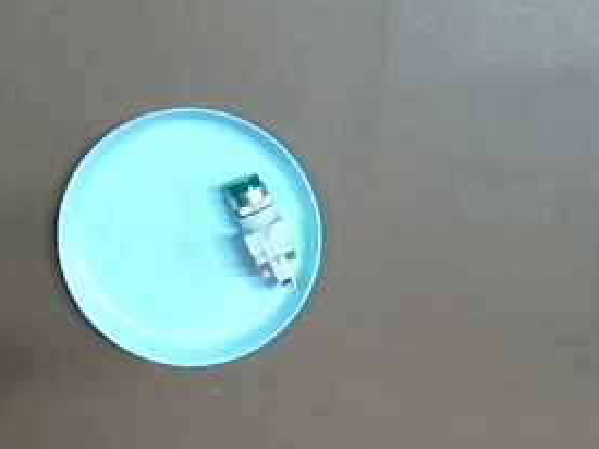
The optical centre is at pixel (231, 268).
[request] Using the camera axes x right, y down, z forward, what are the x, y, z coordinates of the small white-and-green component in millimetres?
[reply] [22, -24, 573]
